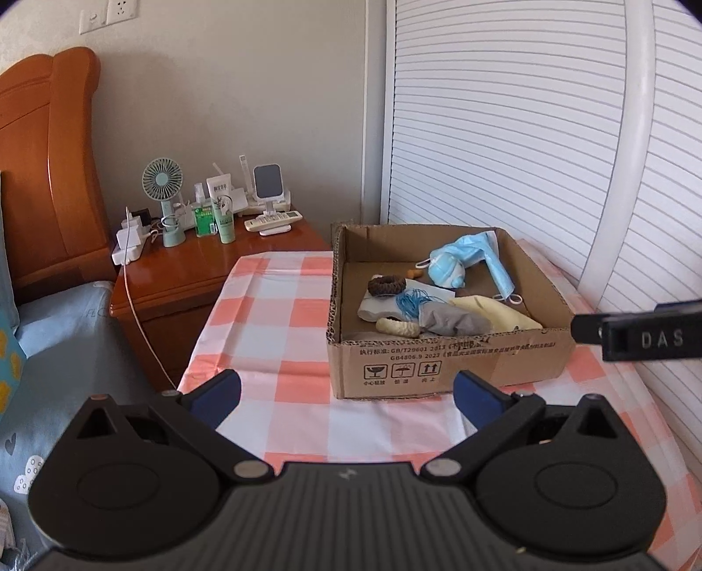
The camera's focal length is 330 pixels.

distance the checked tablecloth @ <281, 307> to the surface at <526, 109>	58.1 centimeters
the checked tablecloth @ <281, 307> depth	42.9 centimeters
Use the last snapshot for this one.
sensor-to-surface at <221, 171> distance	85.9 centimeters
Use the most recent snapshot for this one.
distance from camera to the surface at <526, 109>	49.4 centimeters
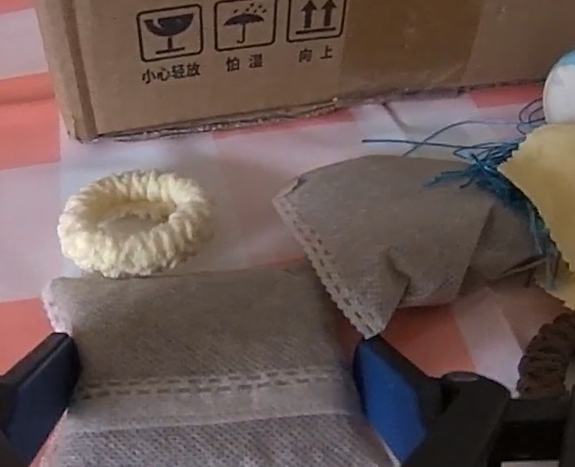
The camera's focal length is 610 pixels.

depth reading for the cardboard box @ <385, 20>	20.4 centimeters
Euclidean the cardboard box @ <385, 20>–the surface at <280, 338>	12.0 centimeters
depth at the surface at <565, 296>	16.7 centimeters
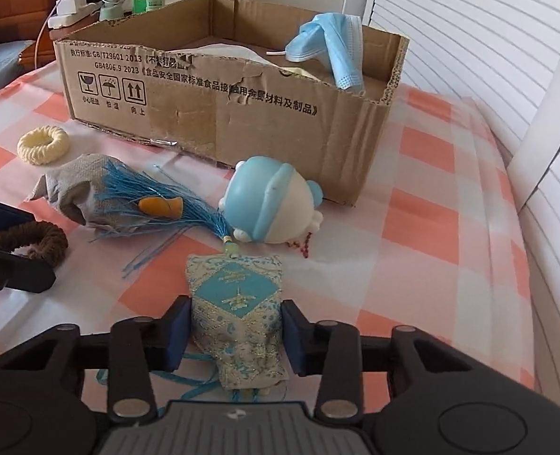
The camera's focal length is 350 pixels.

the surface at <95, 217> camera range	17.4 centimeters
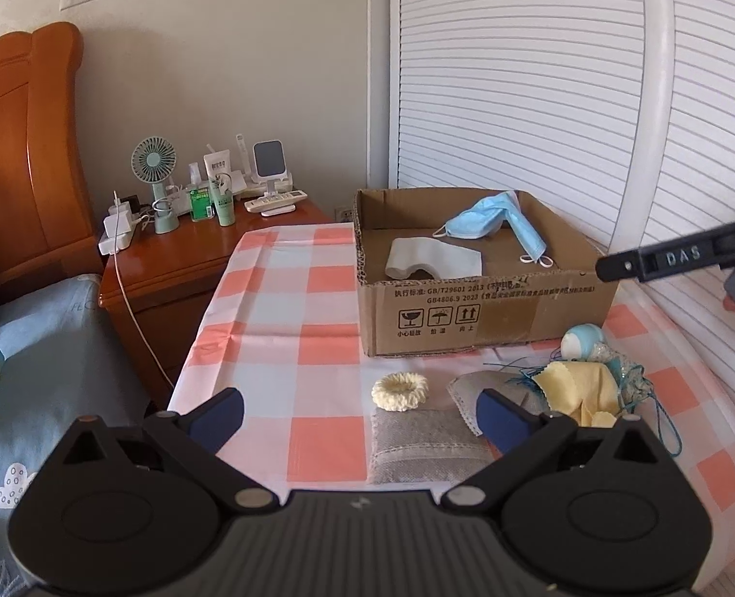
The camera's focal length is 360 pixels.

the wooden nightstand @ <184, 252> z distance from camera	61.2 centimeters
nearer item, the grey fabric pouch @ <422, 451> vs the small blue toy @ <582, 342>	the grey fabric pouch
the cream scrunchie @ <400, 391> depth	27.3 centimeters
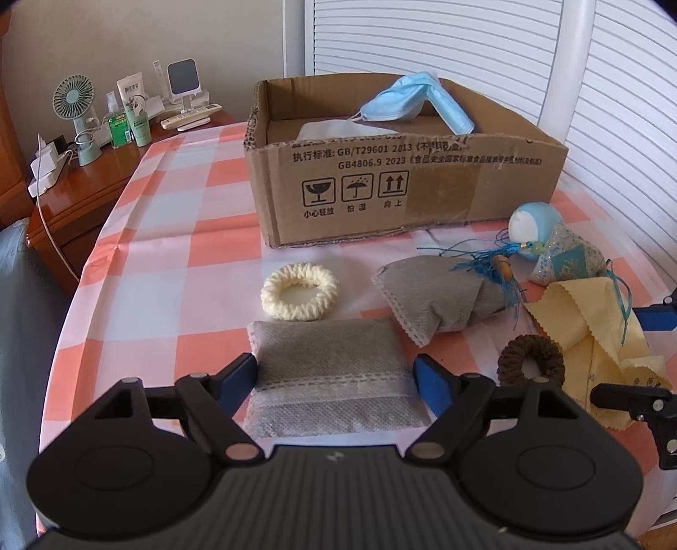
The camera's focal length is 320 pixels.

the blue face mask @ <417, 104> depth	31.0 centimeters
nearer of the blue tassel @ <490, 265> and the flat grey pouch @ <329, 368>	the flat grey pouch
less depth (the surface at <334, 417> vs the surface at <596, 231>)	the surface at <334, 417>
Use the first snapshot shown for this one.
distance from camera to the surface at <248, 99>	77.8 centimeters
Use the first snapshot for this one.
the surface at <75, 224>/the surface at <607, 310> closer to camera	the surface at <607, 310>
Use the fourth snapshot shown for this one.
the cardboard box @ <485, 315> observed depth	29.8 centimeters
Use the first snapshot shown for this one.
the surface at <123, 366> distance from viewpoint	53.7 centimeters
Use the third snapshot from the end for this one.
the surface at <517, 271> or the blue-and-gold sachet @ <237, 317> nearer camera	the blue-and-gold sachet @ <237, 317>
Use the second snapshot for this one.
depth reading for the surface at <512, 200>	17.2 centimeters
